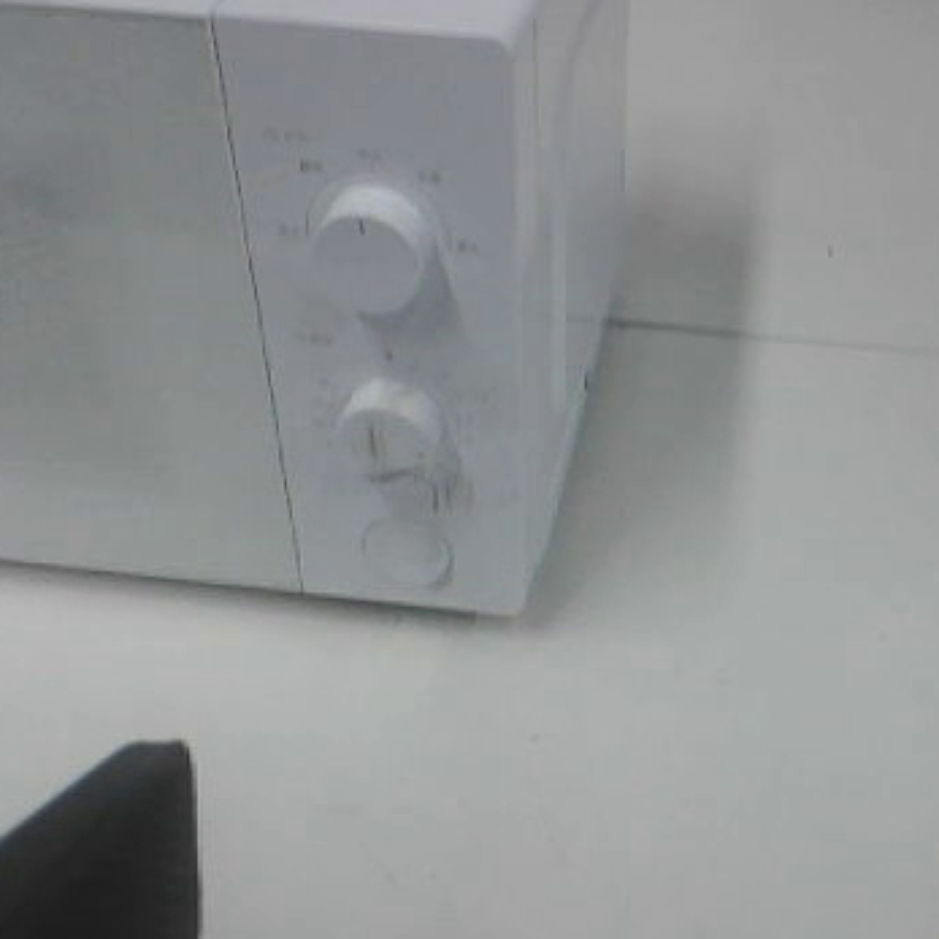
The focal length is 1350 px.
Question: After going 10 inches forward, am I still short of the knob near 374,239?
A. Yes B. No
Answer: A

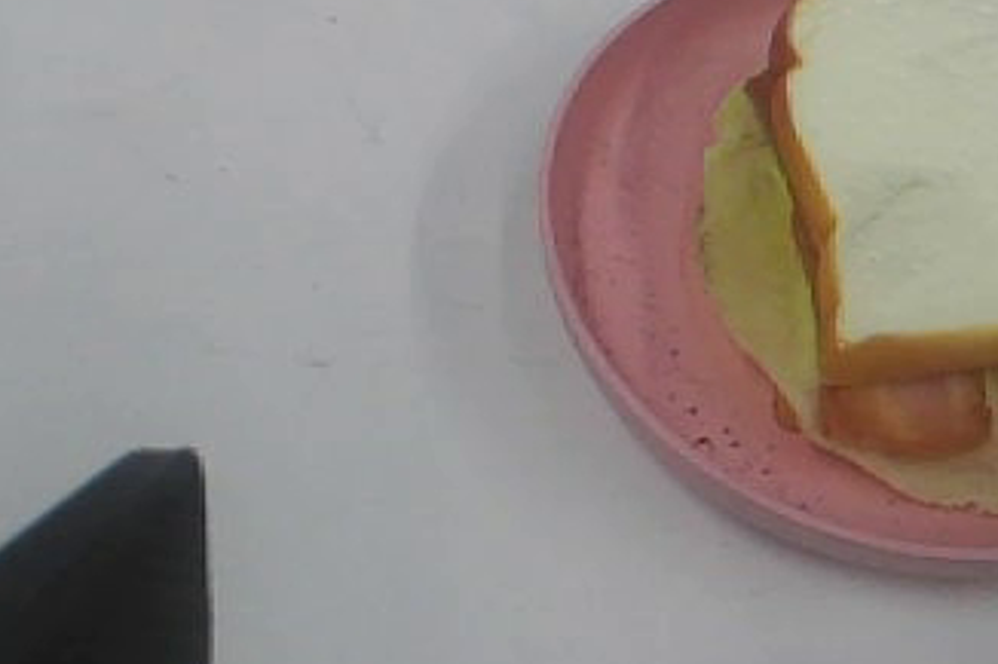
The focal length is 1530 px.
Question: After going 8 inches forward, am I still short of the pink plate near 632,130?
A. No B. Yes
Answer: B

